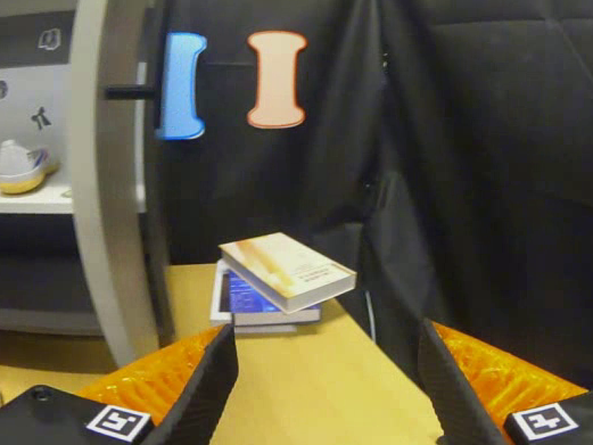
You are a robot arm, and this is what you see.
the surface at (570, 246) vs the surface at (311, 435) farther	the surface at (570, 246)
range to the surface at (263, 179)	1.023 meters
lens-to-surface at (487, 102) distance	0.658 meters
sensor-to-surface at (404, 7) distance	0.833 meters
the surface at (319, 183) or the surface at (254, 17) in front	the surface at (254, 17)
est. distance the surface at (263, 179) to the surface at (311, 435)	0.763 meters
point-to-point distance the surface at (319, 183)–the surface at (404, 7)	0.660 meters
